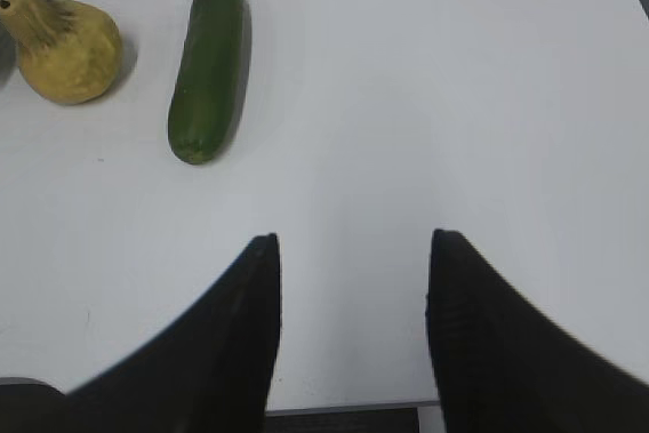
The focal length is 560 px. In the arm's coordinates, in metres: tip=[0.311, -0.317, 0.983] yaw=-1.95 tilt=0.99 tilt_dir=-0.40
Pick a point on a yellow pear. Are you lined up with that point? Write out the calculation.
Yellow pear: pixel (69, 39)
Spot straight below the gripper: (332, 421)
Error right in the picture ~ -0.183 m
Error up in the picture ~ 0.232 m
Picture right, in the arm's axes = (cos(yaw), sin(yaw)) = (cos(-1.95), sin(-1.95)) = (-0.370, -0.929)
Picture up, in the arm's axes = (-sin(yaw), cos(yaw)) = (0.929, -0.370)
Move = error right * picture right + error up * picture up = -0.183 * (-0.370, -0.929) + 0.232 * (0.929, -0.370) = (0.283, 0.084) m
Target = tip + move = (0.311, -0.317) + (0.283, 0.084) = (0.594, -0.233) m
Distance to move = sqrt(0.283**2 + 0.084**2) = 0.295 m
Lined up (within 0.02 m)? 0.295 >= 0.02, so no
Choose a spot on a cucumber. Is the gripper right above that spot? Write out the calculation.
Cucumber: pixel (203, 106)
Spot straight below the gripper: (332, 421)
Error right in the picture ~ -0.090 m
Error up in the picture ~ 0.188 m
Picture right, in the arm's axes = (cos(yaw), sin(yaw)) = (cos(-1.95), sin(-1.95)) = (-0.370, -0.929)
Picture up, in the arm's axes = (-sin(yaw), cos(yaw)) = (0.929, -0.370)
Move = error right * picture right + error up * picture up = -0.090 * (-0.370, -0.929) + 0.188 * (0.929, -0.370) = (0.208, 0.014) m
Target = tip + move = (0.311, -0.317) + (0.208, 0.014) = (0.519, -0.303) m
Distance to move = sqrt(0.208**2 + 0.014**2) = 0.208 m
Lined up (within 0.02 m)? 0.208 >= 0.02, so no
